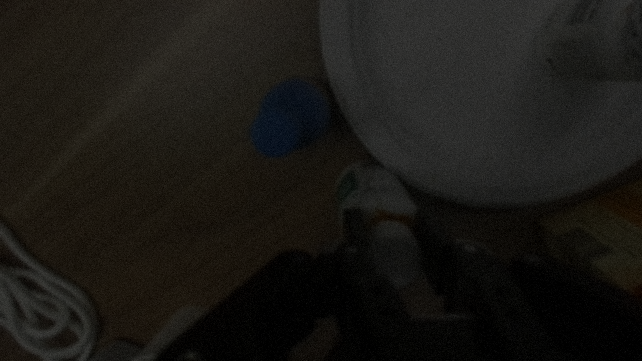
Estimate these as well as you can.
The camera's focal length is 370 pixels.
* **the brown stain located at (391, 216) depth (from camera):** 167 mm
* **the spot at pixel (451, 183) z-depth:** 221 mm
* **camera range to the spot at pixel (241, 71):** 228 mm
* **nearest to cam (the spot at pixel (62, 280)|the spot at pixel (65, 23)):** The spot at pixel (65, 23)
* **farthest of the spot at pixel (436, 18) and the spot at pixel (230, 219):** The spot at pixel (230, 219)
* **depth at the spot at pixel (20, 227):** 270 mm
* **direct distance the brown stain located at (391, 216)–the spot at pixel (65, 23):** 228 mm
